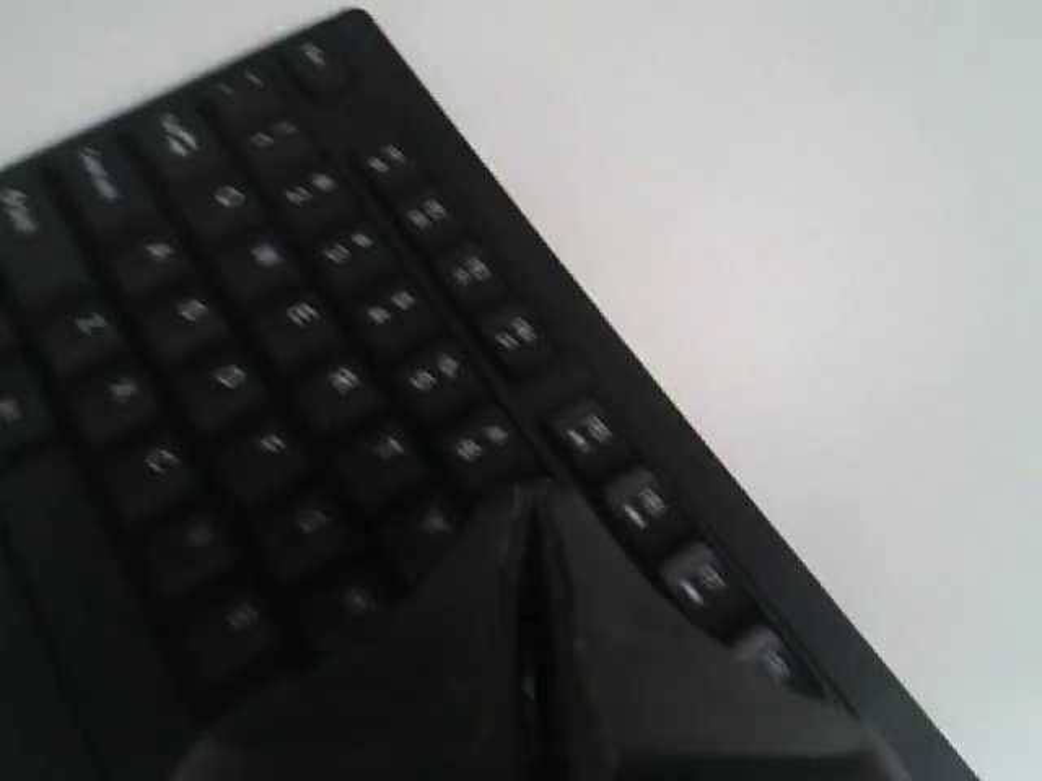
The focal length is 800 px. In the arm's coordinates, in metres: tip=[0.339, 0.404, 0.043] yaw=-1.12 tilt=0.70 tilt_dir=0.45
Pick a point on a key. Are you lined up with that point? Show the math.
Key: at (192, 552)
Where the gripper would land if lowered vertically: (524, 595)
Gap right in the image ≈ -0.063 m
Gap up in the image ≈ 0.007 m
Image right, in the arm's axes = (cos(yaw), sin(yaw)) = (cos(-1.12), sin(-1.12)) = (0.436, -0.900)
Image up, in the arm's axes = (-sin(yaw), cos(yaw)) = (0.900, 0.436)
Move = gap right × image right + gap up × image up = -0.063 × (0.436, -0.900) + 0.007 × (0.900, 0.436) = (-0.021, 0.060) m
Goal = tip + move = (0.339, 0.404) + (-0.021, 0.060) = (0.318, 0.464) m
Length of the move = √((-0.021)² + 0.060²) = 0.064 m
Lined up (within 0.02 m)? 0.064 ≥ 0.02, so no
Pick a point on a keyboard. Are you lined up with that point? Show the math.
Keyboard: at (290, 334)
Where the gripper would land if lowered vertically: (524, 595)
Gap right in the image ≈ -0.050 m
Gap up in the image ≈ 0.053 m
Image right, in the arm's axes = (cos(yaw), sin(yaw)) = (cos(-1.12), sin(-1.12)) = (0.436, -0.900)
Image up, in the arm's axes = (-sin(yaw), cos(yaw)) = (0.900, 0.436)
Move = gap right × image right + gap up × image up = -0.050 × (0.436, -0.900) + 0.053 × (0.900, 0.436) = (0.026, 0.068) m
Goal = tip + move = (0.339, 0.404) + (0.026, 0.068) = (0.365, 0.472) m
Length of the move = √(0.026² + 0.068²) = 0.073 m
Lined up (within 0.02 m)? 0.073 ≥ 0.02, so no
